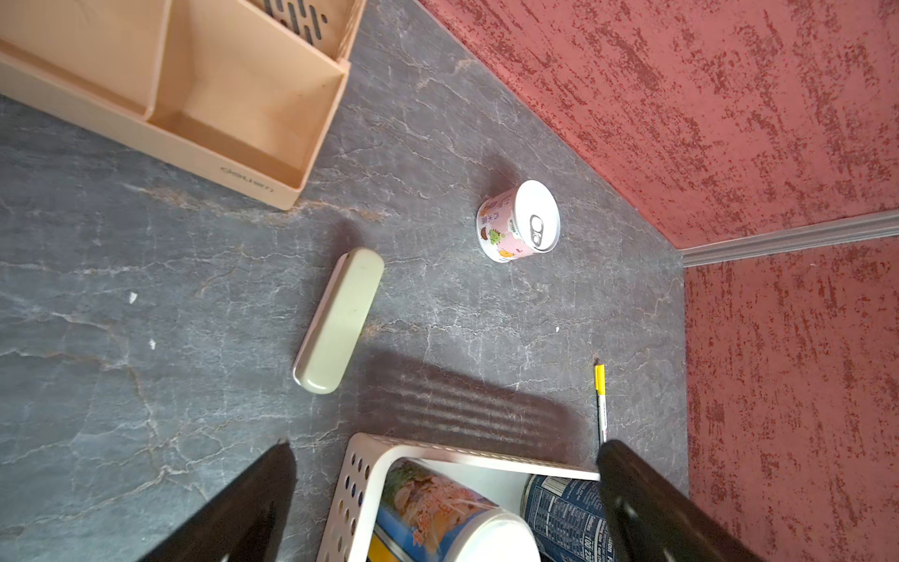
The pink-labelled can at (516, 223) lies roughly two hundred sixty-three millimetres from the fingertips.
